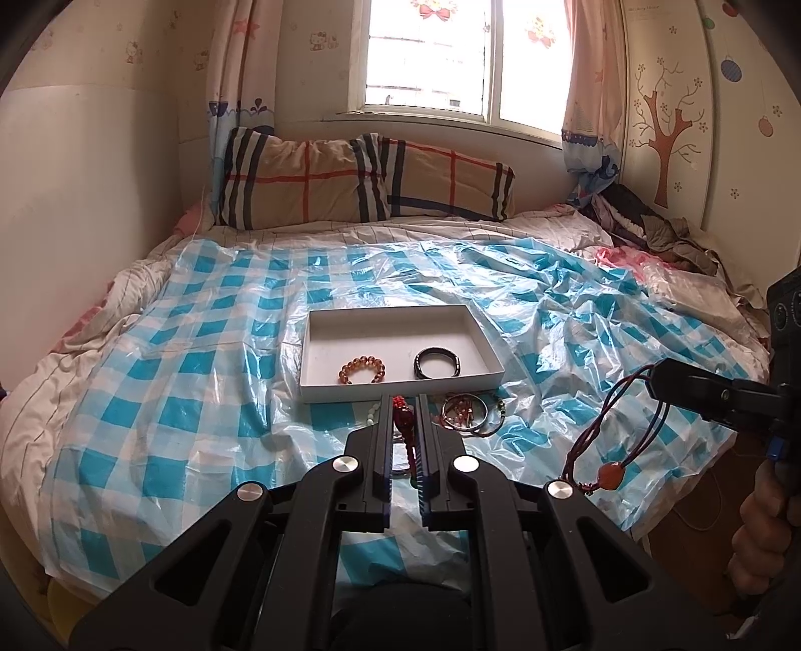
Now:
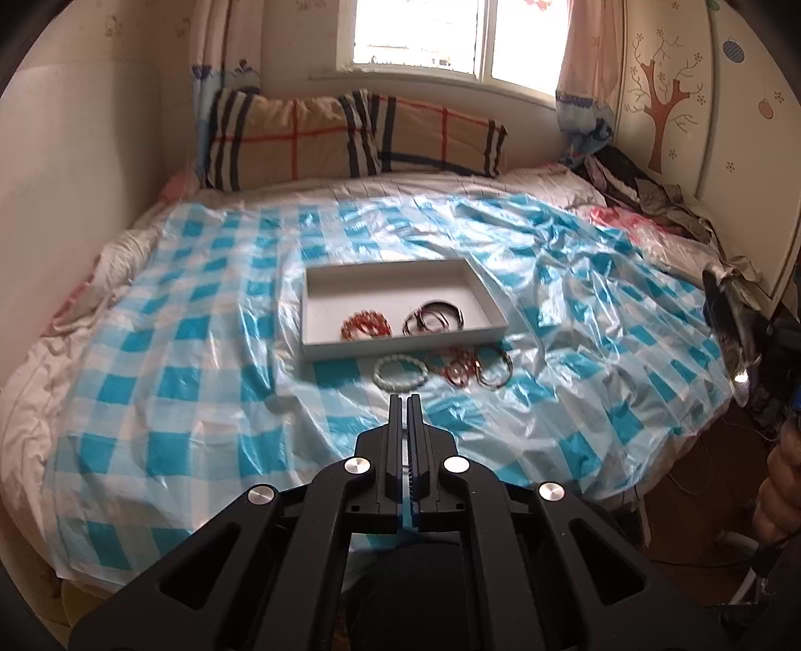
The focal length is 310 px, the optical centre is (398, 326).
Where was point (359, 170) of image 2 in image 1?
[369, 214]
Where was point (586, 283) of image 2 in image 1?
[589, 326]
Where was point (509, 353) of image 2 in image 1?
[505, 401]
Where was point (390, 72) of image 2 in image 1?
[400, 114]
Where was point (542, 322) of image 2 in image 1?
[540, 368]
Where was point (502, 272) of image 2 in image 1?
[503, 318]
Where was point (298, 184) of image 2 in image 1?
[309, 226]
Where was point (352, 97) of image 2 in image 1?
[363, 141]
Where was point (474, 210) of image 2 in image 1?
[480, 255]
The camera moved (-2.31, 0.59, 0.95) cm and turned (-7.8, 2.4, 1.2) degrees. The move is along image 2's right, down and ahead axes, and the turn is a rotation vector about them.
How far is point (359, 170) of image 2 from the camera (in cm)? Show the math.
Same point in image 1: (369, 214)
Lens distortion: too large to triangulate
Estimated depth: about 99.7 cm
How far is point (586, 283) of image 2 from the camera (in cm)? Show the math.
Same point in image 1: (589, 326)
Lens distortion: too large to triangulate
Estimated depth: about 56.3 cm
